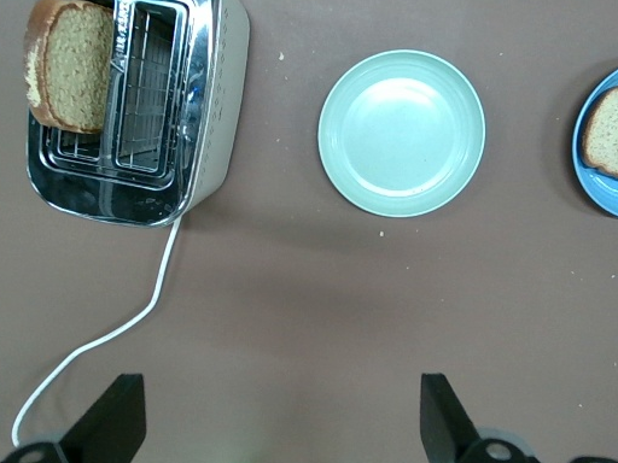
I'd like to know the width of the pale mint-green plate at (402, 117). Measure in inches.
7.8 inches
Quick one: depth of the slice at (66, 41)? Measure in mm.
364 millimetres
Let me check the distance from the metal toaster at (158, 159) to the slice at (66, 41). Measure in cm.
11.6 centimetres
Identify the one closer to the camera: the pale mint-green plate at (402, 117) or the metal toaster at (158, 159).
the metal toaster
